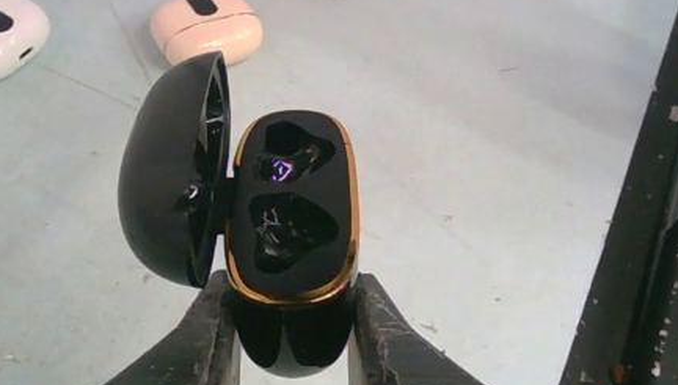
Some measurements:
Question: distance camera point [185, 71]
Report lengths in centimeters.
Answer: roughly 12.4 cm

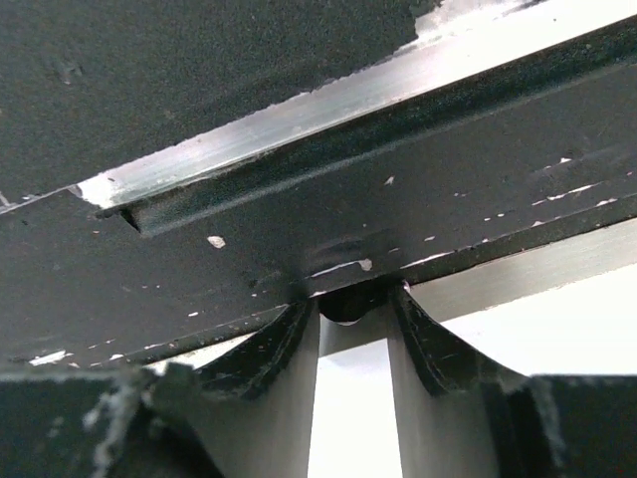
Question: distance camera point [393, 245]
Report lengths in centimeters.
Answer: roughly 11.1 cm

